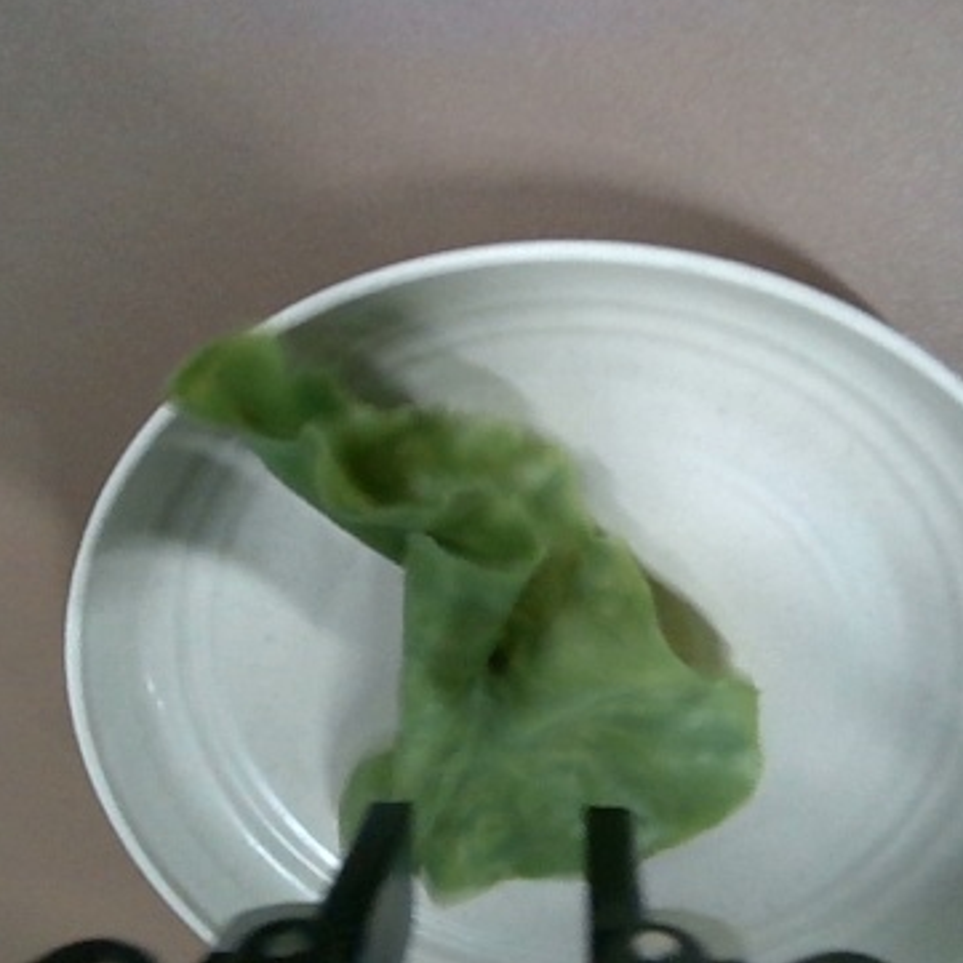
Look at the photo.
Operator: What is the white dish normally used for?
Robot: Holding or serving food
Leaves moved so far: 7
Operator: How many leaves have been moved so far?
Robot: So far, 7 leaves have been moved.
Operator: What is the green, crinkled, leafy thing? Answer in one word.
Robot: Lettuce
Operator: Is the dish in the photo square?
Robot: No, it's round.
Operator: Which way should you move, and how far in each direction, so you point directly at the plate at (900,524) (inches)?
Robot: Roughly 2.8 inches right and 2.2 inches up.
